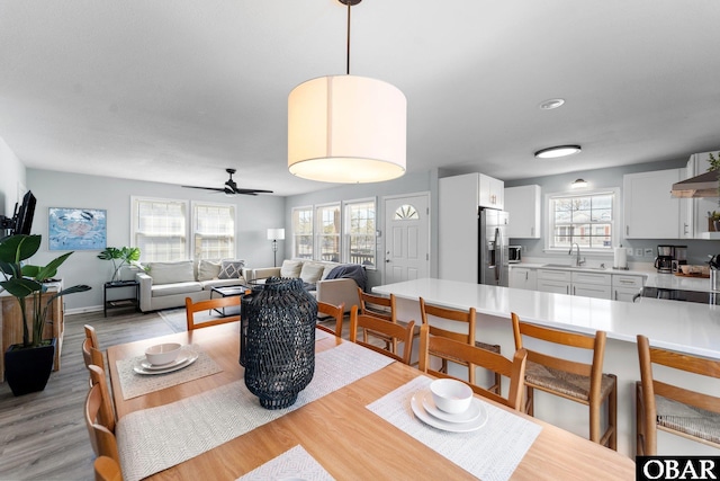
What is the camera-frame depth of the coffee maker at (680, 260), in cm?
395.9
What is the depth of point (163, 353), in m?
1.333
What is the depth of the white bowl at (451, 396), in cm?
102.1
